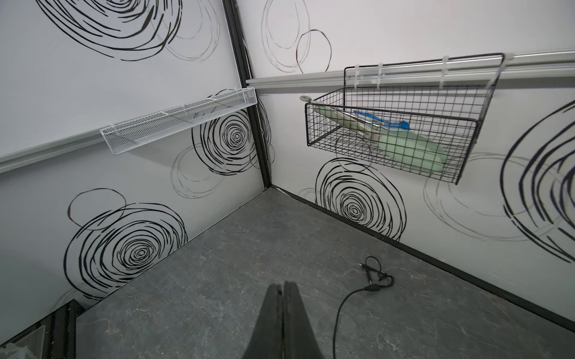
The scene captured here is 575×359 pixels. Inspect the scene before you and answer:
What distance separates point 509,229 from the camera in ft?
1.317

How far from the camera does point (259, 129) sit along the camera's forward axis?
859mm

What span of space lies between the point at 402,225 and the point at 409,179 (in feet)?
0.449

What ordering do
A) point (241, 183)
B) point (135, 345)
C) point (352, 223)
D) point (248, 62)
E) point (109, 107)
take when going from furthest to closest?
1. point (241, 183)
2. point (248, 62)
3. point (352, 223)
4. point (109, 107)
5. point (135, 345)

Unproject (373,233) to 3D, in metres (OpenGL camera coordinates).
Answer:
(0.289, -0.161, -0.627)

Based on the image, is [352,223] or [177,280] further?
[352,223]

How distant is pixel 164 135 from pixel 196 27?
34.5 cm

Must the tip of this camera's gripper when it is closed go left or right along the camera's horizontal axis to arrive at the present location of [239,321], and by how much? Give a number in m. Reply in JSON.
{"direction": "left", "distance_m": 0.094}

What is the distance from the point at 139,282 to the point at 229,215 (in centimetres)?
32.9

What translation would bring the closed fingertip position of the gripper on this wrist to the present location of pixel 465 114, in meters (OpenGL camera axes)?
(0.325, 0.156, -0.256)

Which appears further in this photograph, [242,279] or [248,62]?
[248,62]

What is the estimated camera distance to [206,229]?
2.680ft

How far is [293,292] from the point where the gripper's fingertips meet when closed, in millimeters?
15

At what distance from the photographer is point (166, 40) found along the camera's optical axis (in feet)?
1.905

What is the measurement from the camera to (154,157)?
2.087ft

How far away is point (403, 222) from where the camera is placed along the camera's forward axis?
0.566 meters

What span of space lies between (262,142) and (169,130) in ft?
1.305

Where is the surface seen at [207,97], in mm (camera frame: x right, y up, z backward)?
(-254, 266, -698)

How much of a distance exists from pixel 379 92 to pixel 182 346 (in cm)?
67.2

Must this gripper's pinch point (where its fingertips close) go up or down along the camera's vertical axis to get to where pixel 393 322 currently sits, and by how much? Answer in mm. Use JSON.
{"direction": "down", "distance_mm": 225}

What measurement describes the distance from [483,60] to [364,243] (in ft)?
1.461

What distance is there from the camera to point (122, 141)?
1.647 ft

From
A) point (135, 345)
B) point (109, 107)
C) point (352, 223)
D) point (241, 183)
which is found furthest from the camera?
point (241, 183)

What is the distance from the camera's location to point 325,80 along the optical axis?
51.3cm

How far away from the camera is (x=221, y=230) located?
726 mm

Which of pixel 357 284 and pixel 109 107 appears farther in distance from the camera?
pixel 109 107

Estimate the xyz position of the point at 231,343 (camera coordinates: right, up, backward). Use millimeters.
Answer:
(-104, -328, -425)
